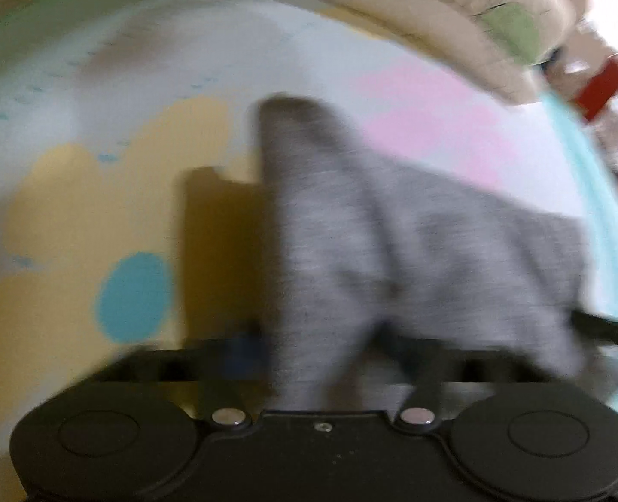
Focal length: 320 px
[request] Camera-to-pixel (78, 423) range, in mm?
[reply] Approx. 51 mm.
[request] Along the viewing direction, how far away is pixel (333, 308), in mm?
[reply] Approx. 142 mm.
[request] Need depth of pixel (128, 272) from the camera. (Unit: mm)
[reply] Approx. 151 mm.
